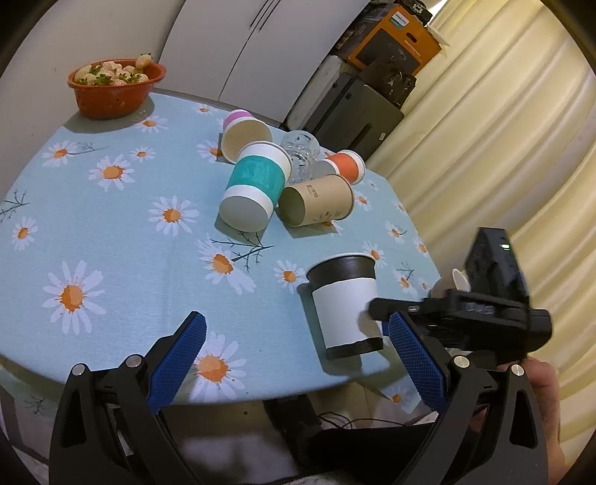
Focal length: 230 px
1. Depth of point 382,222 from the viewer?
0.463 meters.
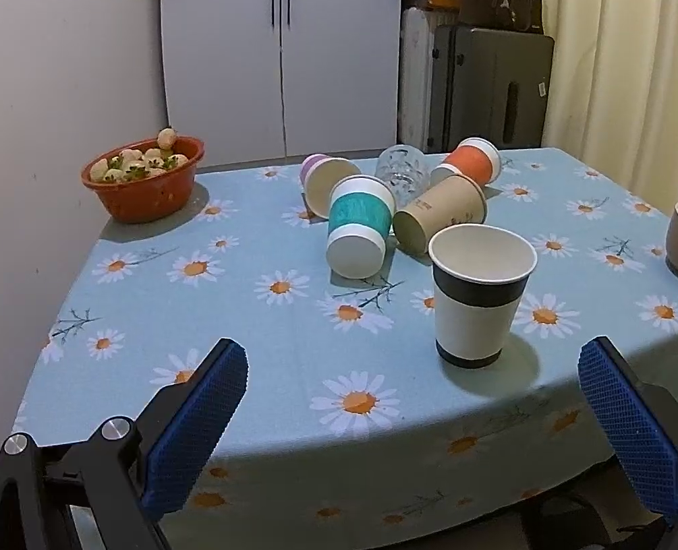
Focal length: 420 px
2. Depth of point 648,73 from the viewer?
0.823 meters.
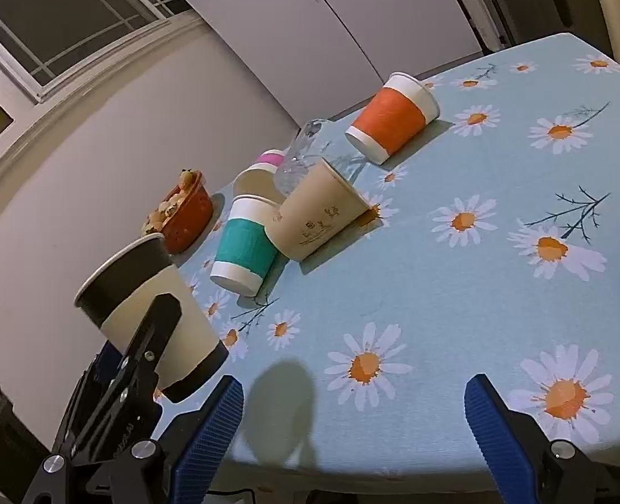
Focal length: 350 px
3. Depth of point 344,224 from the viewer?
0.318 meters.
